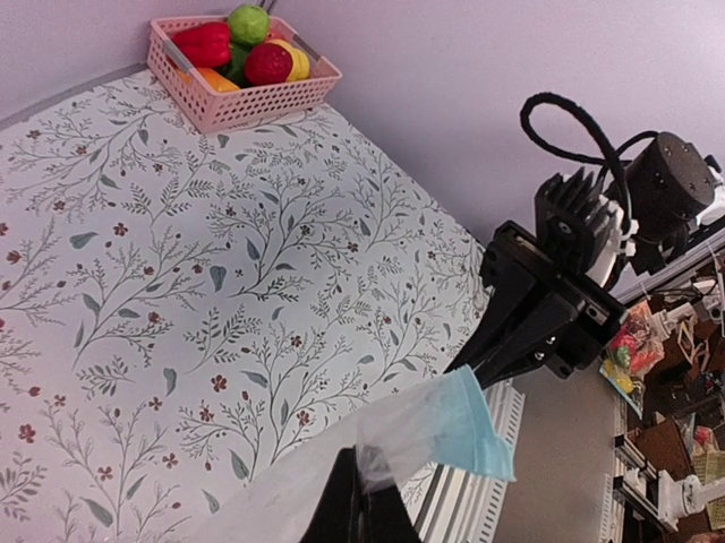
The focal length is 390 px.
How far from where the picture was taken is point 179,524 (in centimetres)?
26.2

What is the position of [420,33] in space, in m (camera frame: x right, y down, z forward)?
(0.115, -0.433, 0.622)

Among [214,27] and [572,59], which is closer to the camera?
[214,27]

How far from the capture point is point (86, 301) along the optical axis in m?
0.315

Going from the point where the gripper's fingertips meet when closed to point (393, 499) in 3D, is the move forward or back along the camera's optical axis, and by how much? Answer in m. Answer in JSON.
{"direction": "back", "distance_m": 0.026}

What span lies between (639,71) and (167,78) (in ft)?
2.572

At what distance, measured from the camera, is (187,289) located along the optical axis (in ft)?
1.265

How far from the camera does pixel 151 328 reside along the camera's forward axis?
1.121 ft

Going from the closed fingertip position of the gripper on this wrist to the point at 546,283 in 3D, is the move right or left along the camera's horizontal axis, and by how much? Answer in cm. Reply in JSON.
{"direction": "right", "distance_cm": 10.7}

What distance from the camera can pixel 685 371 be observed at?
2811mm

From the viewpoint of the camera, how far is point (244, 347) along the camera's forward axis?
39.0 centimetres

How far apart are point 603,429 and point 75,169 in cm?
106.7

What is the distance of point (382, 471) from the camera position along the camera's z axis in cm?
7.8

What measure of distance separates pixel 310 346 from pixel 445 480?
0.802 feet

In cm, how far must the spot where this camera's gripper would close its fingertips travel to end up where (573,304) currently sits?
15.8

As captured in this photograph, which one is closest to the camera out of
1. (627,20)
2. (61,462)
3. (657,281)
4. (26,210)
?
(61,462)

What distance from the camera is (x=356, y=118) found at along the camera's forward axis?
78.3 cm

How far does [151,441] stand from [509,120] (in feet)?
2.418

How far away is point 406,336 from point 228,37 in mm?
497

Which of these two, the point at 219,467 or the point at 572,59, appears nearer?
the point at 219,467

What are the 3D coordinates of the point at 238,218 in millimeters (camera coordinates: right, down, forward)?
(-152, -60, 468)

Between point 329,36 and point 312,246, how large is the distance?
0.476 m

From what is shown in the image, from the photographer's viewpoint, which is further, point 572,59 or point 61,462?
point 572,59

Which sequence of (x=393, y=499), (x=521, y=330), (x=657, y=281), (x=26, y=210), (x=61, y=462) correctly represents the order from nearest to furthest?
(x=393, y=499) → (x=521, y=330) → (x=61, y=462) → (x=26, y=210) → (x=657, y=281)

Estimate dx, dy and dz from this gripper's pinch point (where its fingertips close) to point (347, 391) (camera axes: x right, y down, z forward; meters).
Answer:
(-0.014, 0.093, 0.335)

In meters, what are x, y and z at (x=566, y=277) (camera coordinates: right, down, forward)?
(0.123, 0.007, 0.206)

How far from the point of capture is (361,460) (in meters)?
0.083
